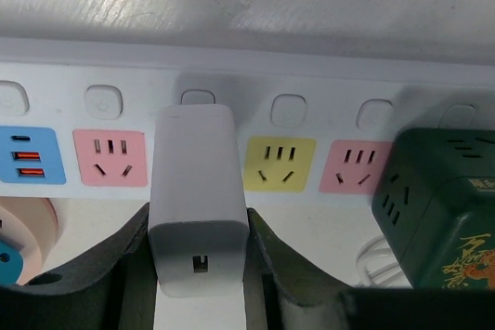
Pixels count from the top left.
Cropping in from just one edge, from which edge, bottom or top, would the white power strip survive longer than the white plug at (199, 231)?
bottom
Would a hand coming straight in from the left edge of the frame pass the white plug's horizontal position before reaching the dark green cube adapter's?
yes
A person stands in front of the camera, facing it. Which of their hands, right or left, is farther from the dark green cube adapter?
right
Keeping the white plug visible while masking the white power strip, from which side of the image should a card slide in: left or right?
left
